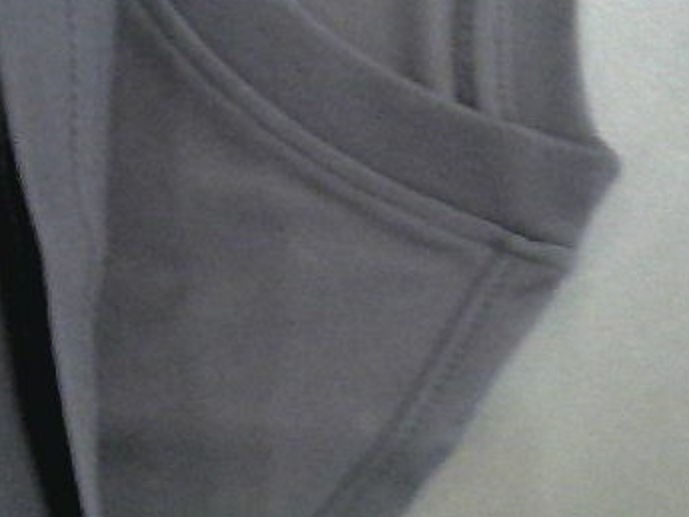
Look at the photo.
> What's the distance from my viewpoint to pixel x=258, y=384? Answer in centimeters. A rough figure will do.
Pixel x=258, y=384 sits about 16 cm away.
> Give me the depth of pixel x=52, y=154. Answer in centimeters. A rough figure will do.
15 cm.
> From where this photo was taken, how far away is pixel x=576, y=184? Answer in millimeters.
175 mm.
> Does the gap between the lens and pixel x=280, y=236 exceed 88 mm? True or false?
true
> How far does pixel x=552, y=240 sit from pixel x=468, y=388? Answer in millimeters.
It comes to 31 mm.
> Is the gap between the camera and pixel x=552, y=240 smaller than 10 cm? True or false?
false
